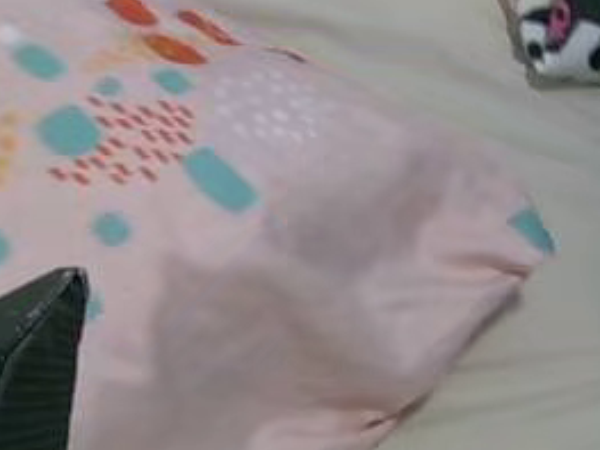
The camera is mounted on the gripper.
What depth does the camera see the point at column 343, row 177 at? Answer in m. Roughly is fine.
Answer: 0.48
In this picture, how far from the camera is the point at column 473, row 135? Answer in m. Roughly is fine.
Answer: 0.68
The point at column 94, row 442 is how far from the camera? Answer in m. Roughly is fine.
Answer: 0.40
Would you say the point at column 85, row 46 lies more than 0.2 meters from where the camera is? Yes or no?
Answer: Yes
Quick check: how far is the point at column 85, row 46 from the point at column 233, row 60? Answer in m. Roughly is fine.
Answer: 0.08
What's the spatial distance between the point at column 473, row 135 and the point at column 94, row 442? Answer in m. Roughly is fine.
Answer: 0.38
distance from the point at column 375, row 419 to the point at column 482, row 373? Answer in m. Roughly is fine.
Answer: 0.08
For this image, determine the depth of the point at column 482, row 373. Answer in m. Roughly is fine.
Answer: 0.55
